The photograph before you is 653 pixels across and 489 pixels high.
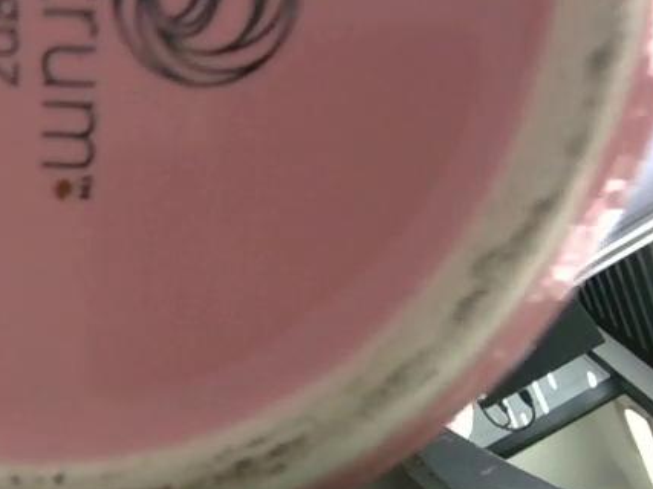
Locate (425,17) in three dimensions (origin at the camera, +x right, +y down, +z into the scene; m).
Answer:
(0.006, -0.014, 0.042)

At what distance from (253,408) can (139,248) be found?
13 millimetres

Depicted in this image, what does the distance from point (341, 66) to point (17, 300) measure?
25 mm

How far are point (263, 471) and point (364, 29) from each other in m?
0.029

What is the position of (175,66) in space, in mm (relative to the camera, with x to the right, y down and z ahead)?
(-10, -11, 42)

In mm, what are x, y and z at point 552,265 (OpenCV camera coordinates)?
(14, 1, 44)

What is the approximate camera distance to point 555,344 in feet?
3.372

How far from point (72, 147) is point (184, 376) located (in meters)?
0.017

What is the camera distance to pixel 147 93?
4.2cm

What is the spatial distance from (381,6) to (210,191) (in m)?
0.015

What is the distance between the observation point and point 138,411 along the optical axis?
0.138 ft

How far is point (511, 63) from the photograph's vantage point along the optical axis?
0.143 ft

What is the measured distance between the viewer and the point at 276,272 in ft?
0.145

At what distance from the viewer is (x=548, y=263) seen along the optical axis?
0.043 metres

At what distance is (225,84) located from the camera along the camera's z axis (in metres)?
0.042

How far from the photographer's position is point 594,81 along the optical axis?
0.143 ft

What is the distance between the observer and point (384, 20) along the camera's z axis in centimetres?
4.2
